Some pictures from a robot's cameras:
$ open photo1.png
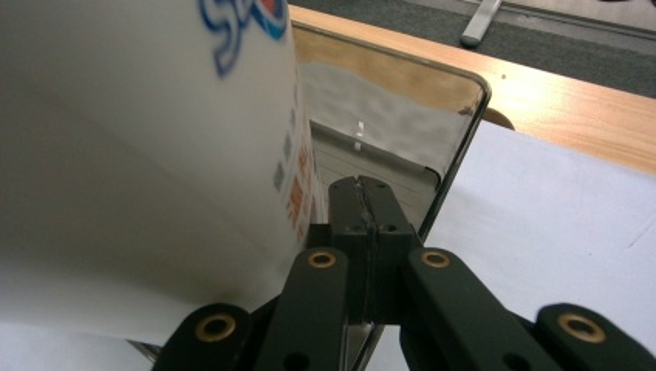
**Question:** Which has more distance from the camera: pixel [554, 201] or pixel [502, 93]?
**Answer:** Pixel [502, 93].

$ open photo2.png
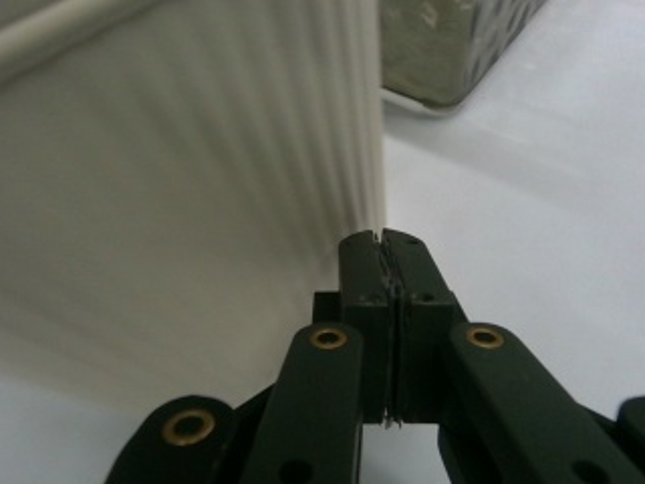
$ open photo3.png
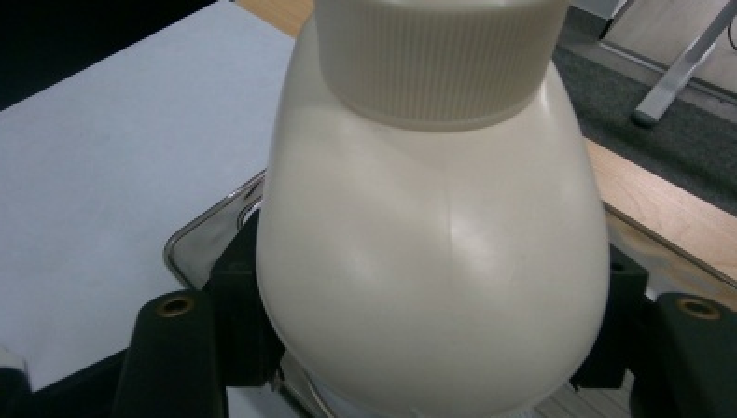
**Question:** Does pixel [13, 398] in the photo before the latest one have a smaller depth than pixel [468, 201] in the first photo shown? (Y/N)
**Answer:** Y.

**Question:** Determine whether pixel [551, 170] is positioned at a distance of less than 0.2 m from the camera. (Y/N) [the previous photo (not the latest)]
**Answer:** Y.

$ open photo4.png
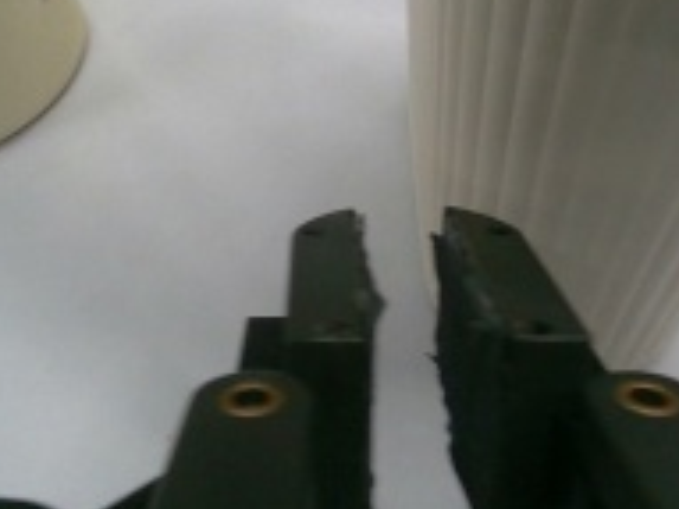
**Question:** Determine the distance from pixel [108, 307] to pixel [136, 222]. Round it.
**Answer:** 0.02 m.

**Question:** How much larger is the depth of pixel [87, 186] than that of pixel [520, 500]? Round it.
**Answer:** 0.11 m.

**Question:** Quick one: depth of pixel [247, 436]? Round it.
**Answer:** 0.07 m.

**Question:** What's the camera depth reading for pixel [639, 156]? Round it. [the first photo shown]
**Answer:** 0.23 m.

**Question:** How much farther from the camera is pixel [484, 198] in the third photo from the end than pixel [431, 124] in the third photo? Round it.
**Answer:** 0.09 m.

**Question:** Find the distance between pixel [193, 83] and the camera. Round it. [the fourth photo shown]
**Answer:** 0.21 m.

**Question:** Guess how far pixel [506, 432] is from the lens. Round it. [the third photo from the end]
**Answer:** 0.05 m.

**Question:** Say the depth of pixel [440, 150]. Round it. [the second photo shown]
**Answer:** 0.17 m.

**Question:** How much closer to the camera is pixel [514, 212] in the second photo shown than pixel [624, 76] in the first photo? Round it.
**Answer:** 0.94 m.

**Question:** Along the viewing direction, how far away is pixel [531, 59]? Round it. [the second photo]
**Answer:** 0.19 m.

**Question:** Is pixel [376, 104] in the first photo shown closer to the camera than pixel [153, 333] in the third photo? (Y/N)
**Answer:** N.

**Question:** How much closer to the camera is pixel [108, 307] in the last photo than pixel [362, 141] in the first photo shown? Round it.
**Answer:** 0.05 m.

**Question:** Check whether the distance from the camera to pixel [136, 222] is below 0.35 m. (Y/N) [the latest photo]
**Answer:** Y.

